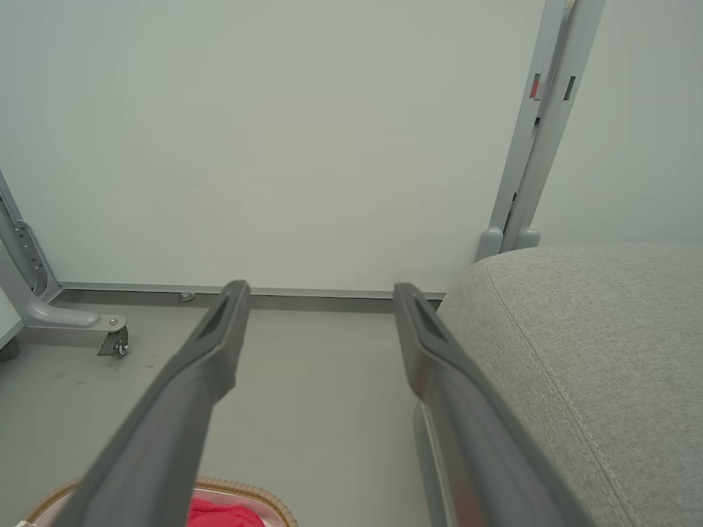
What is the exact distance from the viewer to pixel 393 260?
76.3 centimetres

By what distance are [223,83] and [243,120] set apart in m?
0.065

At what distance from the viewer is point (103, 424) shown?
0.572 metres

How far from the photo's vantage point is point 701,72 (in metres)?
0.586

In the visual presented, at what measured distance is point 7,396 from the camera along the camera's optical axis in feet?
1.958

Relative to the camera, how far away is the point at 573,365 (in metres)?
0.303

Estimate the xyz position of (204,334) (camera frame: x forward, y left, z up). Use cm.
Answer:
(8.5, 3.6, -1.8)

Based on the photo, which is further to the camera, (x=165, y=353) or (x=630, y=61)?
(x=165, y=353)

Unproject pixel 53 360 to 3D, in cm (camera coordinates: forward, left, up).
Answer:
(67.7, 62.8, -20.6)

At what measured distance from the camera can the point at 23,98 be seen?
55.1cm

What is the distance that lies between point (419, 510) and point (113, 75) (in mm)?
824

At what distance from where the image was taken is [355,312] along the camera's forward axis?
2.825 feet

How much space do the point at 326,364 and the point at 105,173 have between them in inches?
22.57

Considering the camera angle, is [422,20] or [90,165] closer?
[422,20]

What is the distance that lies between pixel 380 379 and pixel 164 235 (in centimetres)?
52.7

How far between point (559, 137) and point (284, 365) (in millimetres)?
642

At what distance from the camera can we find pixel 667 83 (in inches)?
23.45

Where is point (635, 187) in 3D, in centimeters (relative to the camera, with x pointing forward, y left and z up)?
(69.0, -50.6, 13.7)

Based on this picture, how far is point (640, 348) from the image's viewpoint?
299mm

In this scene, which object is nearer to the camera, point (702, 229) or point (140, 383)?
point (140, 383)

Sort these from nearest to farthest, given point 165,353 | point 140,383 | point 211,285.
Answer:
point 140,383 → point 165,353 → point 211,285

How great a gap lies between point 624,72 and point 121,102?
818mm

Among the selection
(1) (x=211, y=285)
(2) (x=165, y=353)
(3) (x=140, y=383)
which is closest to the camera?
(3) (x=140, y=383)
